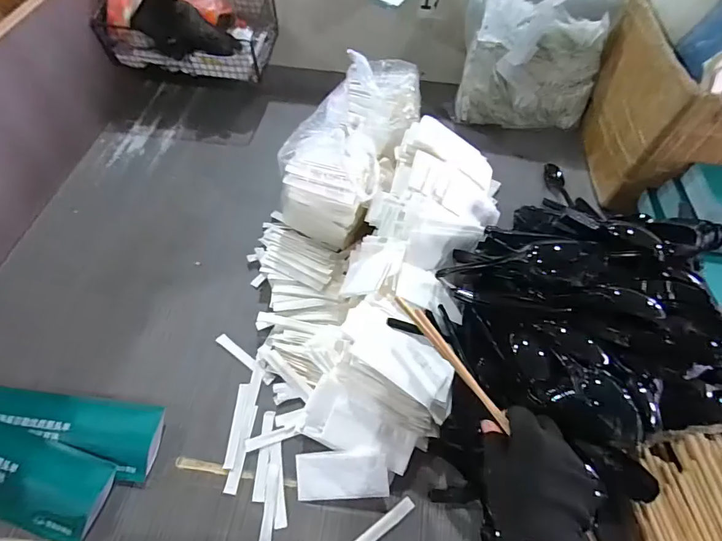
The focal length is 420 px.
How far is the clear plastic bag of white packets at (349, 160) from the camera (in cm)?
59.9
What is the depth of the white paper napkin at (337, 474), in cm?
43.4
